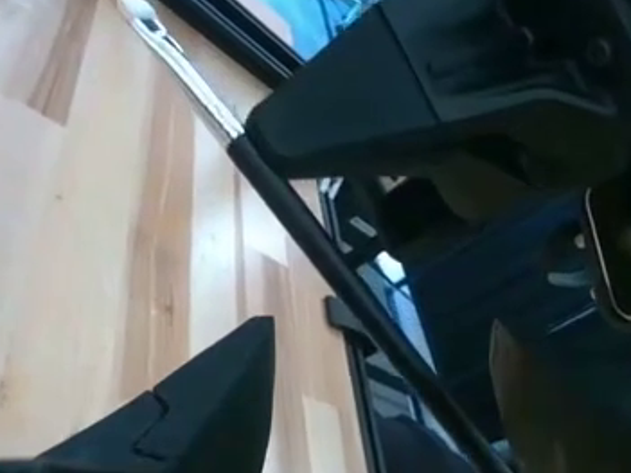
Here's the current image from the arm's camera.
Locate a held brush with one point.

275,186

